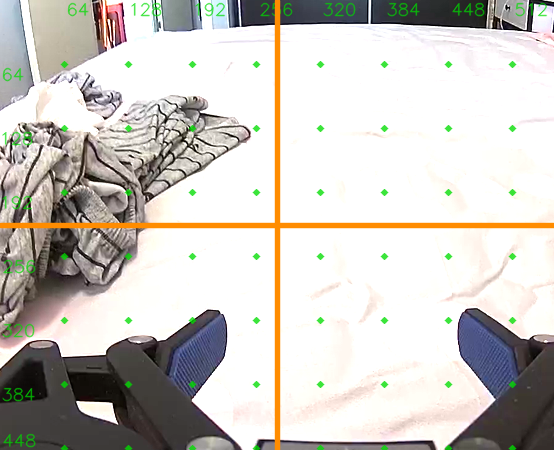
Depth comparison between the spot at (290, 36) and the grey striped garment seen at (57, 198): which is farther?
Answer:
spot at (290, 36)
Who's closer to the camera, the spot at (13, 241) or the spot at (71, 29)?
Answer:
spot at (13, 241)
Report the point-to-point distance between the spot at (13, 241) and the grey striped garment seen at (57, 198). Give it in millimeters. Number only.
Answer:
55
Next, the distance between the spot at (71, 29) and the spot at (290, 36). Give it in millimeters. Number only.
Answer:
1557
